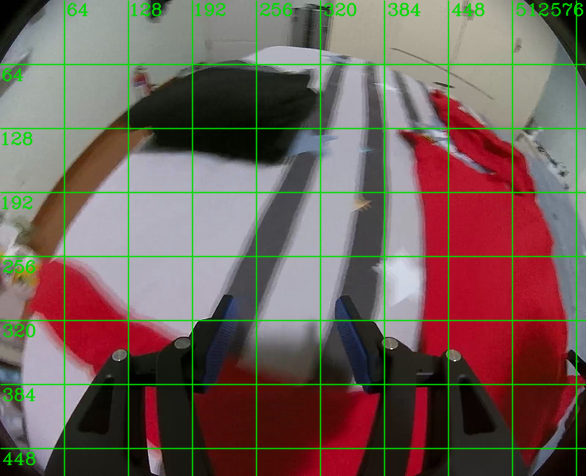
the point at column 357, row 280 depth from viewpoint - 20.0 centimetres
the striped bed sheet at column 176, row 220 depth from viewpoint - 22.4 centimetres
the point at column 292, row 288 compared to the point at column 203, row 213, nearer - the point at column 292, row 288
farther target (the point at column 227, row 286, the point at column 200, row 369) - the point at column 227, row 286
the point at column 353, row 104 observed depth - 37.6 centimetres
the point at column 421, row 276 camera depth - 20.3 centimetres
